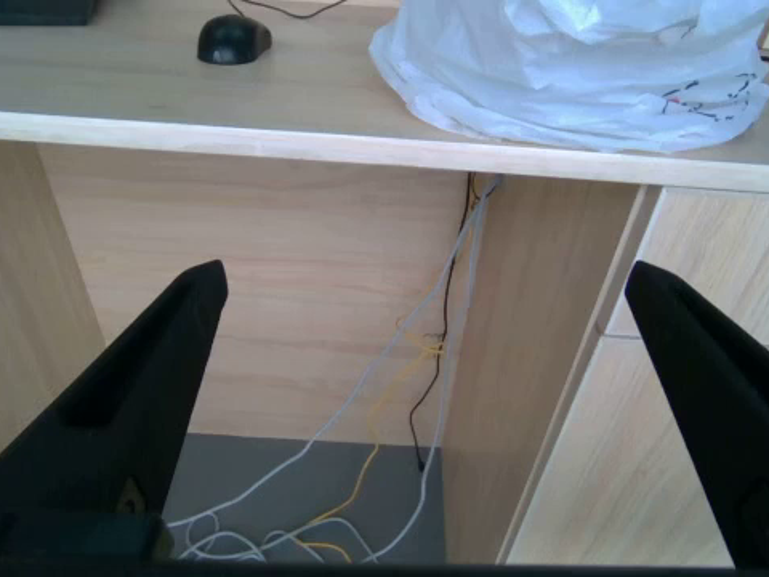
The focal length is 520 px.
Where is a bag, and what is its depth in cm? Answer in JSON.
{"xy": [604, 74], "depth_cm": 27.3}
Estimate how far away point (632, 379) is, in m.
0.42
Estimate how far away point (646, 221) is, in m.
0.35
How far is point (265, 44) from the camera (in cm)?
45.9
